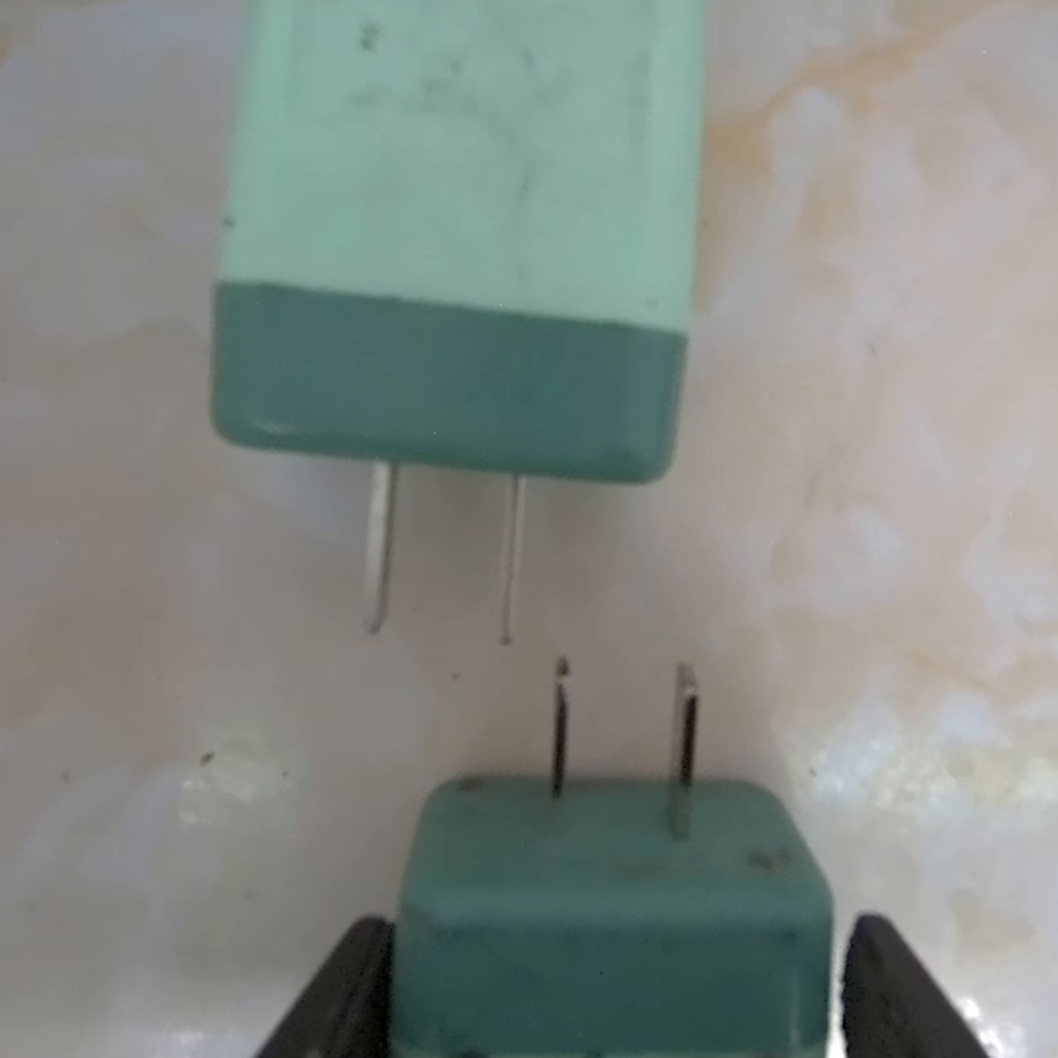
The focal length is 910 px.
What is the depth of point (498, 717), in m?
0.104
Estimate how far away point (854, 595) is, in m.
0.107
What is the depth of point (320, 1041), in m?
0.076
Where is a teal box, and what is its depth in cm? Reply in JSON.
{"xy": [607, 999], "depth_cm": 8.0}
